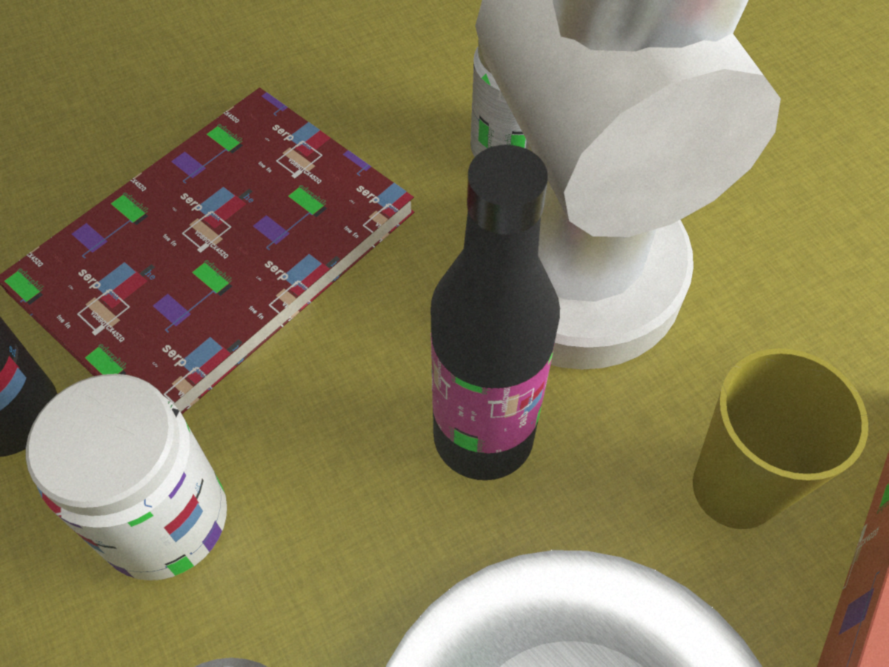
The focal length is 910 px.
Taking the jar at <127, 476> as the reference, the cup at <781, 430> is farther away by 3.6 in.
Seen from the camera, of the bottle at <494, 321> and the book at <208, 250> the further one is the book.
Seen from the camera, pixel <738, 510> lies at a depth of 18.8 in.
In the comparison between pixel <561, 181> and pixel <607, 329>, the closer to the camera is pixel <561, 181>.
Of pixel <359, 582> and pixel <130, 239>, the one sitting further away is pixel <130, 239>.
